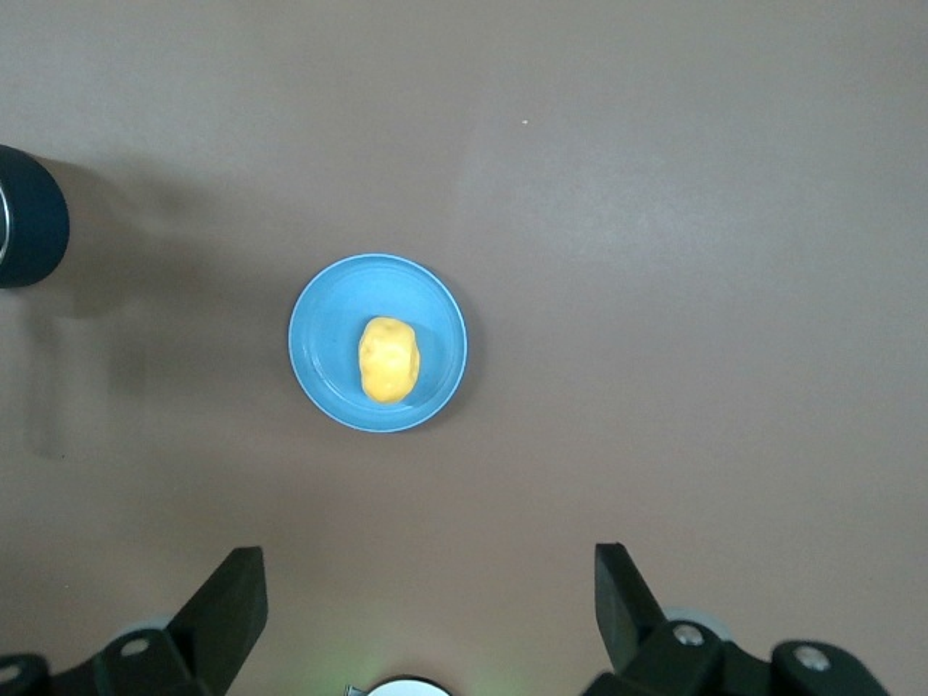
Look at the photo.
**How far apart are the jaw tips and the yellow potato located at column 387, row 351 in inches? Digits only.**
17

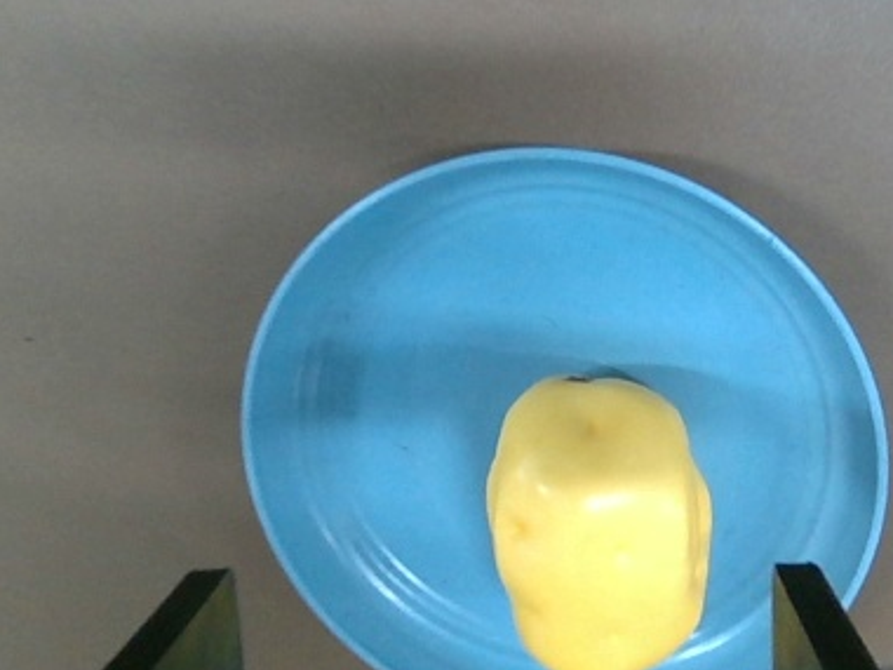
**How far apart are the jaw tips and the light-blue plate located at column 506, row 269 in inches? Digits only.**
5

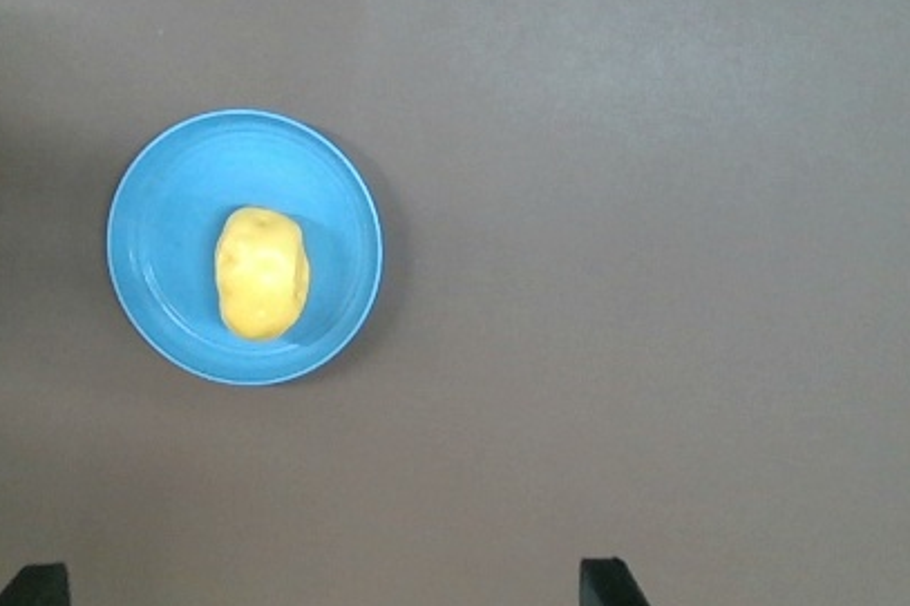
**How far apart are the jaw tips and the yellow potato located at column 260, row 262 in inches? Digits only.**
17

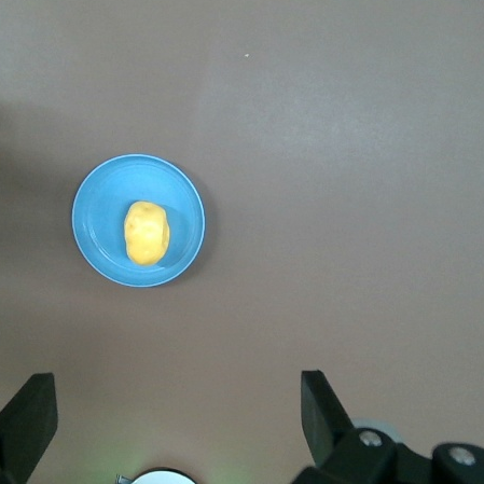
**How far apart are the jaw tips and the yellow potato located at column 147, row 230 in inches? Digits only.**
17

